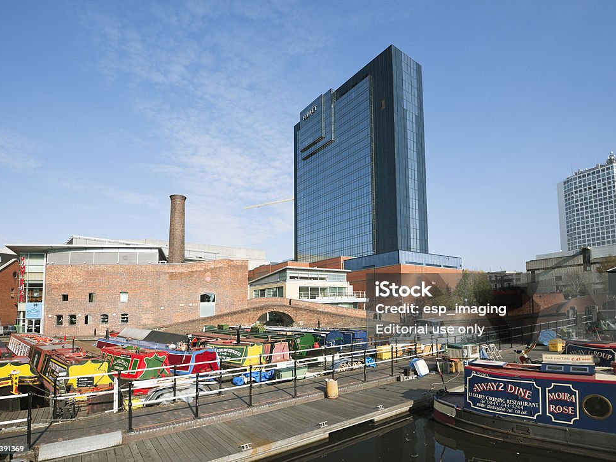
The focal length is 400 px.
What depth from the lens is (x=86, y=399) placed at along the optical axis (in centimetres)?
1210

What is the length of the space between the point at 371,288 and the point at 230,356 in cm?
2829

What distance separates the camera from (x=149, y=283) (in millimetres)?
42286

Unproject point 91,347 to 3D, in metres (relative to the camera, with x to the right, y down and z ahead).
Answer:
(-15.31, 8.27, 28.02)

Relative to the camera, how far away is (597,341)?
24963 millimetres

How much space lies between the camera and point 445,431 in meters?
12.3

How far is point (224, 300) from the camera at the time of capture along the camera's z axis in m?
44.1

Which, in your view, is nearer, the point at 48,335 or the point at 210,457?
the point at 210,457

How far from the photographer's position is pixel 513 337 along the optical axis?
29232 mm

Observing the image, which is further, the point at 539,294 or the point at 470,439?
the point at 539,294

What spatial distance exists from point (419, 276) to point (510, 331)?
1570 inches

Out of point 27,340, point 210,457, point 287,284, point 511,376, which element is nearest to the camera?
point 210,457

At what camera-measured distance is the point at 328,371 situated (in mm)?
16558

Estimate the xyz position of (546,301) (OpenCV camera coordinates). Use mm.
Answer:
(21759, 6487, 36756)

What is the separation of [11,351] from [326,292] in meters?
41.3

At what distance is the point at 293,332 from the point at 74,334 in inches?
1008

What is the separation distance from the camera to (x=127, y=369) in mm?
14682

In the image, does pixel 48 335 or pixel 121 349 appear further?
pixel 48 335

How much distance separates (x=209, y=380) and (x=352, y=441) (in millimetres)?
6535

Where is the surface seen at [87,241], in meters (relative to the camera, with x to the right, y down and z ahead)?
(-31.10, 1.51, 55.93)

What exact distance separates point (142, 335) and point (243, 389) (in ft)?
60.1

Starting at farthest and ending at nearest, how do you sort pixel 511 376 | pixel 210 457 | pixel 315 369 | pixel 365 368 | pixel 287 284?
pixel 287 284, pixel 315 369, pixel 365 368, pixel 511 376, pixel 210 457

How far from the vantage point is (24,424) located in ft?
34.7
